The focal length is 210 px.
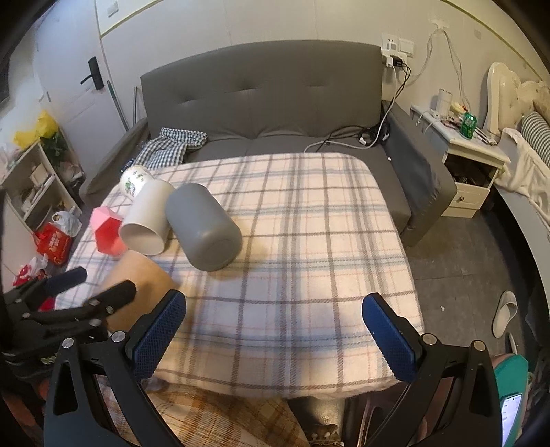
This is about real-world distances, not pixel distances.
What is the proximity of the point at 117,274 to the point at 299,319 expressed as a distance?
0.636 ft

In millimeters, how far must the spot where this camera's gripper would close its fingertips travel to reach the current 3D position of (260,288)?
106

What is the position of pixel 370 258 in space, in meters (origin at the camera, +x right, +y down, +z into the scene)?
(0.117, 0.034, 0.240)

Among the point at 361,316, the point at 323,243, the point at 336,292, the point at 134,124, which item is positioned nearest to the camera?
the point at 361,316

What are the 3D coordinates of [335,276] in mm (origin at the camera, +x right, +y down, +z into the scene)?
(69, 51, 231)

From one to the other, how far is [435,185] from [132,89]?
58.40 inches

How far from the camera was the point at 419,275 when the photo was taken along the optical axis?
0.711 m

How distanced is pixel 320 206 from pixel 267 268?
12.4 cm

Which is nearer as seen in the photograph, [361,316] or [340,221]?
[361,316]

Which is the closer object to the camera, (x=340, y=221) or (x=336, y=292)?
(x=336, y=292)

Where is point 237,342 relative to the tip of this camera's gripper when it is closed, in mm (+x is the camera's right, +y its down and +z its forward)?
(-39, 77, 63)

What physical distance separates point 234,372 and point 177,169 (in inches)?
16.03

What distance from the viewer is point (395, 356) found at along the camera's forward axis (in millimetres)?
65

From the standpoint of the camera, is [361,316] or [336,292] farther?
[336,292]

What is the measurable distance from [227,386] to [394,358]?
0.546ft

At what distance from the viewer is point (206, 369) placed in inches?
6.79

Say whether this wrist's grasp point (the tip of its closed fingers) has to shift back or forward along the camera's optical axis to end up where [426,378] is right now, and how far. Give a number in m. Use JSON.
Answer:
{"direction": "back", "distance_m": 0.087}

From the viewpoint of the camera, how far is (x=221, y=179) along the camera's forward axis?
37.0 centimetres

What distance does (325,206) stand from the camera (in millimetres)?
303

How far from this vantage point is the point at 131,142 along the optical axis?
32.81 inches

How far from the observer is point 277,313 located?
8.26 inches

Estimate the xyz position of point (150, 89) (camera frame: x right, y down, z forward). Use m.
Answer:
(-0.635, -0.720, 0.761)

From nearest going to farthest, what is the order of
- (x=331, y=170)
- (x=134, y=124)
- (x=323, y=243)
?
(x=323, y=243)
(x=331, y=170)
(x=134, y=124)

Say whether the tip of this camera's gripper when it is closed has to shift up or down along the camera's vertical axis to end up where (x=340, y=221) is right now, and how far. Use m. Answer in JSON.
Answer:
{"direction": "up", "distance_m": 0.050}

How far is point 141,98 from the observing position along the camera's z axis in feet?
2.810

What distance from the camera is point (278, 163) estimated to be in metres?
0.387

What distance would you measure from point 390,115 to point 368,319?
90.0cm
